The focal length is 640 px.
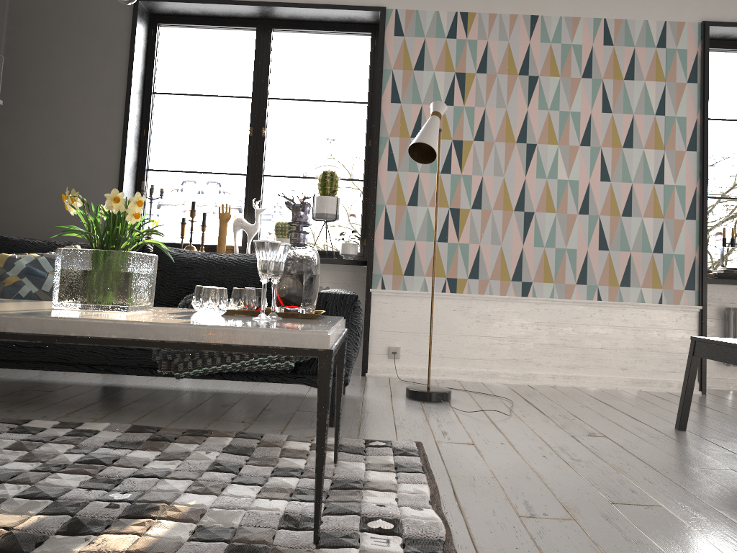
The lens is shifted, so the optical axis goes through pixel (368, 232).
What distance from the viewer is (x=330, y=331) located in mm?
1587

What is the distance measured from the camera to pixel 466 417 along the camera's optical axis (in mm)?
3145

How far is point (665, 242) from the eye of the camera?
4.45 meters

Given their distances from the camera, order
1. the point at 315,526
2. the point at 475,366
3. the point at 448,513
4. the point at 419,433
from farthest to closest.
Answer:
1. the point at 475,366
2. the point at 419,433
3. the point at 448,513
4. the point at 315,526

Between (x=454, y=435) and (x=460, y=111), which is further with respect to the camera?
(x=460, y=111)

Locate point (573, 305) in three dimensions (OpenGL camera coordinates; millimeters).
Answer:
(1422, -505, -4422)

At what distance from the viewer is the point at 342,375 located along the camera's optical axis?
7.14 feet

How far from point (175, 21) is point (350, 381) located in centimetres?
299

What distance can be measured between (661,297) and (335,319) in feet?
10.5

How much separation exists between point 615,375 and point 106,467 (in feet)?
11.4

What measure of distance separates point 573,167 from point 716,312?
1.54 meters

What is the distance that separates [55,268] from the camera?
5.90ft

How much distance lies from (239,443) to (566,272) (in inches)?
112

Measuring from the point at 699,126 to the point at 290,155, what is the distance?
106 ft

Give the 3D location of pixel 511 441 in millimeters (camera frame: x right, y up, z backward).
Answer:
(599, -876, -2672)

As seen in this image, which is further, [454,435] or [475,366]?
[475,366]

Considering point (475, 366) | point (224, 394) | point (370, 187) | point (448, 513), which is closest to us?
point (448, 513)

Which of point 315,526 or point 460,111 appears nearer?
point 315,526

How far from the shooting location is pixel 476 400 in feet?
11.9

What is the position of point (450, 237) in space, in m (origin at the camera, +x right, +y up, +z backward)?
(0.57, -0.04, -4.48)

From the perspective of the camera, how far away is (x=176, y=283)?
3320mm

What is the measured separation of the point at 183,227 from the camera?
464cm

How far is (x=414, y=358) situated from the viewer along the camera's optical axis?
4.41 meters
